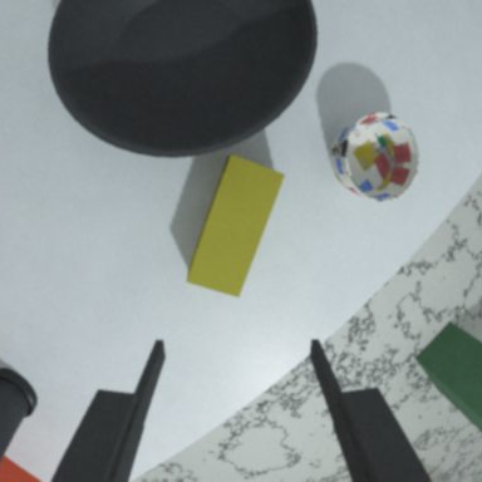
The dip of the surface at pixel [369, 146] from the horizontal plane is 0 degrees.
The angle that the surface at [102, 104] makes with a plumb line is 39 degrees.
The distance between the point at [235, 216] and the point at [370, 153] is 195 mm.
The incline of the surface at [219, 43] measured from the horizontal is 0 degrees.
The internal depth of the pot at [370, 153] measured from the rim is 51 mm.
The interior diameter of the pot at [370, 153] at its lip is 97 mm.
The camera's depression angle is 76 degrees.
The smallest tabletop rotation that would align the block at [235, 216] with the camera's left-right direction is 70 degrees.
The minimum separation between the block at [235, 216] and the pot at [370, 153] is 66 mm.
